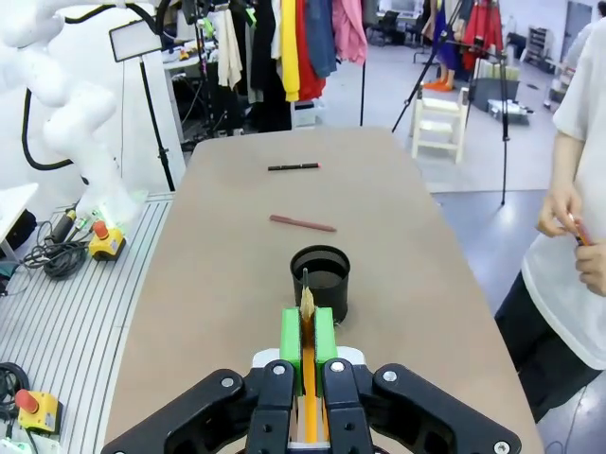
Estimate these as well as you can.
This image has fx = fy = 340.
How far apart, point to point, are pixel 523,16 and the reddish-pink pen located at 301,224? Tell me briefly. 7.49 m or so.
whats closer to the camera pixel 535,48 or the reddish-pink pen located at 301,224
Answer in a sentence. The reddish-pink pen located at 301,224 is closest.
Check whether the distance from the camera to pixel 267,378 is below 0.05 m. No
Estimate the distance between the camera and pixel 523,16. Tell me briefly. Close to 4.84 m.
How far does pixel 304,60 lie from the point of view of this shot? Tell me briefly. Roughly 1.79 m from the viewpoint.
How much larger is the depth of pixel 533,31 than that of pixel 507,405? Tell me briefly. 4.62 m, approximately.
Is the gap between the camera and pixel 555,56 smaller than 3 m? No
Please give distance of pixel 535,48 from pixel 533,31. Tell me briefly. 0.38 m or so.
